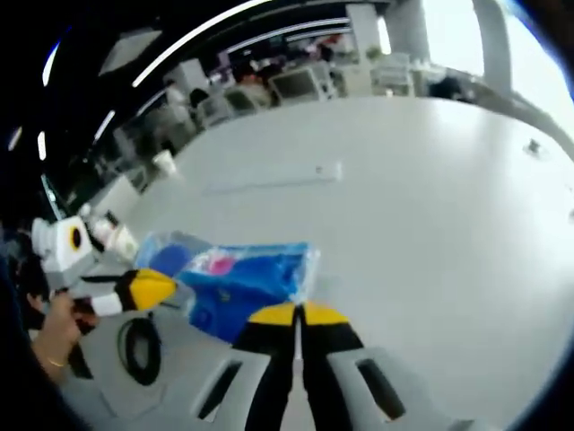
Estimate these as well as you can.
Could you work out the distance between pixel (155, 241) and the power strip seen at (269, 179)? [inches] Roughly is fine. Spell it out.
Answer:
Eleven inches
What's the camera's distance to pixel (194, 318)? [inches] Roughly is fine. Spell it out.
Answer:
Six inches
Estimate the camera's range to pixel (430, 282). [inches] Roughly is fine. Spell it out.
Answer:
Six inches
What depth does the camera see the power strip seen at (269, 179) at? [inches] Roughly is fine. Spell it out.
Answer:
Fourteen inches
